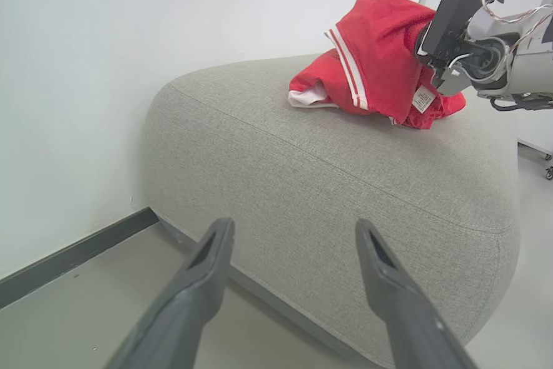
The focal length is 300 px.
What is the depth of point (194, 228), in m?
0.481
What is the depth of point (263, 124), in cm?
38.6
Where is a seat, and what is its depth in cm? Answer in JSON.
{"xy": [327, 166], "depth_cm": 35.5}
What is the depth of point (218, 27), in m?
0.549
